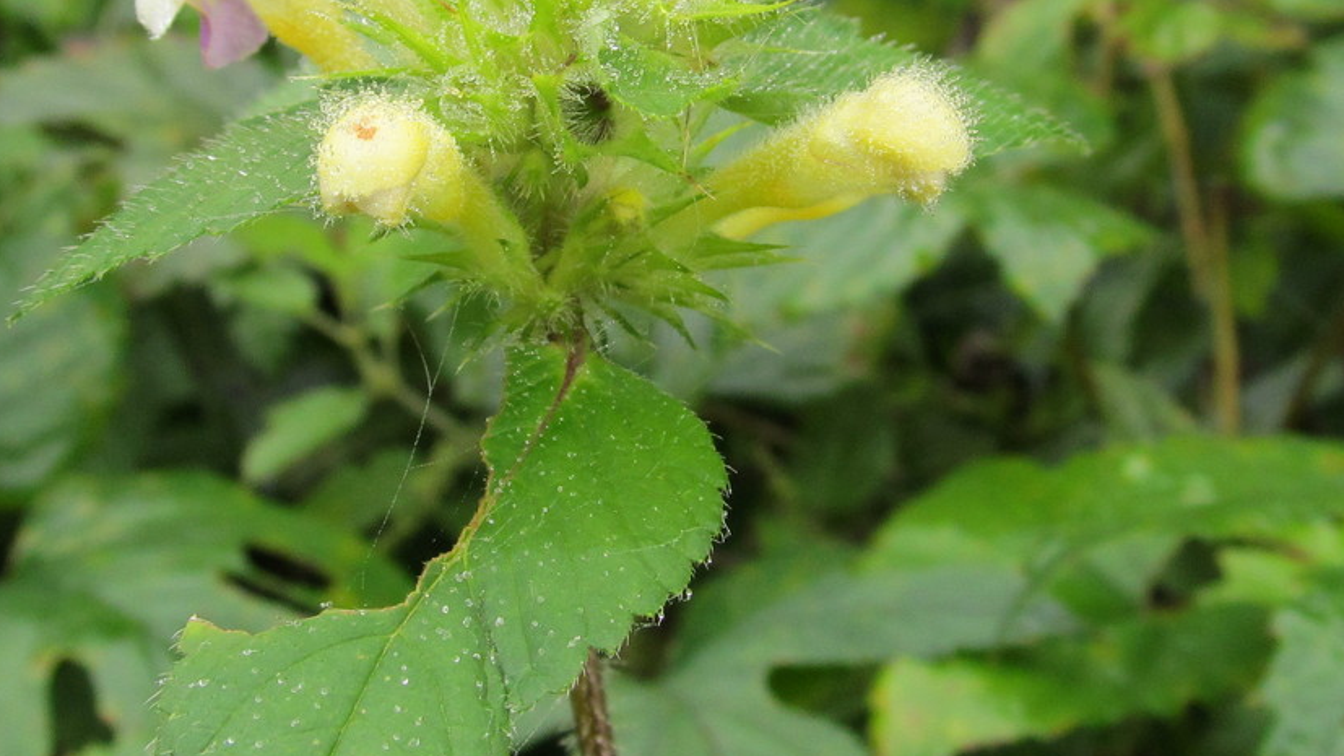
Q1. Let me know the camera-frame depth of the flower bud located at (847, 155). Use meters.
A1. Somewhere near 0.10 m.

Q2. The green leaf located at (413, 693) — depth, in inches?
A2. Close to 3 in.

